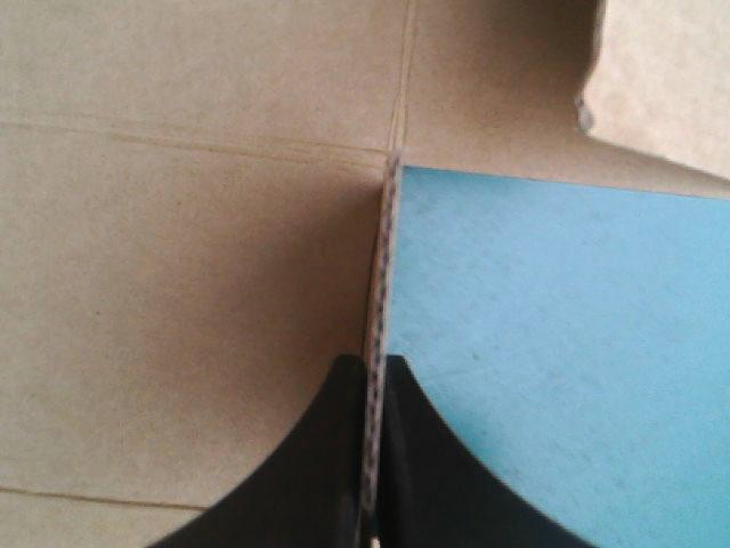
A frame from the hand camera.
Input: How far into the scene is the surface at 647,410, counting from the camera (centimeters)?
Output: 24.2
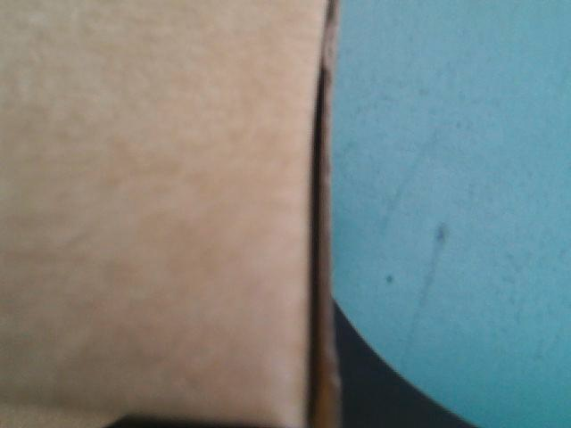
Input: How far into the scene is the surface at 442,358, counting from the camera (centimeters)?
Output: 24.5
